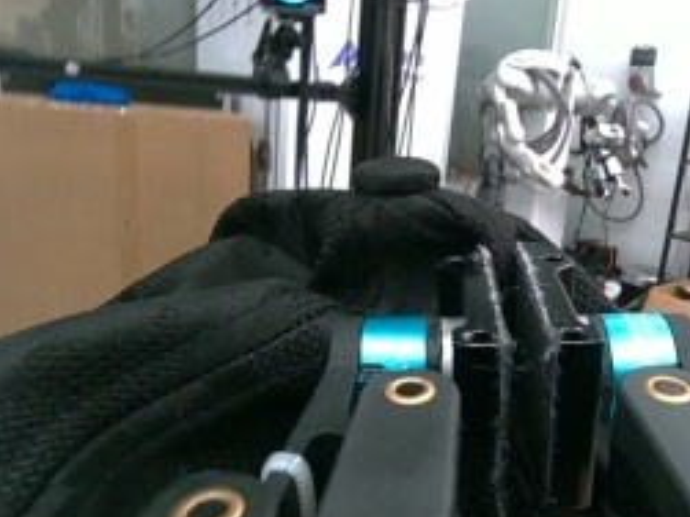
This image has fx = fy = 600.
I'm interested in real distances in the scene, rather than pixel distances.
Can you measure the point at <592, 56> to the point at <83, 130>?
Around 8.8 ft.

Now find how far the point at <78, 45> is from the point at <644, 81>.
Around 8.7 ft.

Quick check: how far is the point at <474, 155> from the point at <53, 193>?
Around 6.6 ft.

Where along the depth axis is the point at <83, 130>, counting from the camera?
Around 5.7 ft.

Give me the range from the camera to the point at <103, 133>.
Around 5.8 ft.

